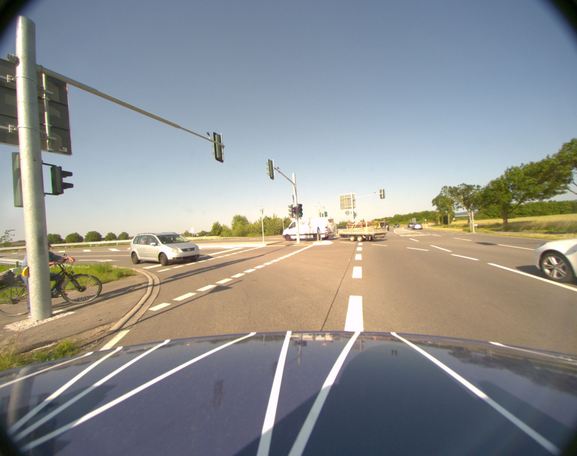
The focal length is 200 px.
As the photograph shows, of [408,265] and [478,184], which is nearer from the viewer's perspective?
[408,265]

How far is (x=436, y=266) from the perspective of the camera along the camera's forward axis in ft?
23.7

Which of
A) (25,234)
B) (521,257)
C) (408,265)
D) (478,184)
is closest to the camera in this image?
(25,234)

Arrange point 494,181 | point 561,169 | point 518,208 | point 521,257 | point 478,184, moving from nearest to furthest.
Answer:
point 521,257 → point 561,169 → point 518,208 → point 494,181 → point 478,184

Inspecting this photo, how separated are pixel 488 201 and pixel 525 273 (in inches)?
1631

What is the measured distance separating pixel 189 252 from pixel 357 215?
79.7ft

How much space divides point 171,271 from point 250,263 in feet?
11.3

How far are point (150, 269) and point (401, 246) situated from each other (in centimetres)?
1461

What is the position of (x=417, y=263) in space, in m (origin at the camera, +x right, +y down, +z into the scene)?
(4.90, 1.28, 7.76)

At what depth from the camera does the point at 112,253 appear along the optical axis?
18974 mm

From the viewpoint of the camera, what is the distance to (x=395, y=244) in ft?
46.7

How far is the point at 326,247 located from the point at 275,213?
34.6m

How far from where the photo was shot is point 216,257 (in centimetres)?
1256

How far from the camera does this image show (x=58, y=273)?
181 inches

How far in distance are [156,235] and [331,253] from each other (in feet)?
31.4

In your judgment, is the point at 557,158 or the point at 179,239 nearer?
the point at 179,239

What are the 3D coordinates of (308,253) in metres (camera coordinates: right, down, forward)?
(1.15, 1.36, 12.09)

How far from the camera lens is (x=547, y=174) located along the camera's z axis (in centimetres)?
2199

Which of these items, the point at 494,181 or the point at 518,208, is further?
the point at 494,181

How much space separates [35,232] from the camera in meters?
3.97

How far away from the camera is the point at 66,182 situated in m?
4.49

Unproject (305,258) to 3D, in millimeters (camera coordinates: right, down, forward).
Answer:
(814, 1438, 10249)

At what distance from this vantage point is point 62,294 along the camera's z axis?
443 centimetres
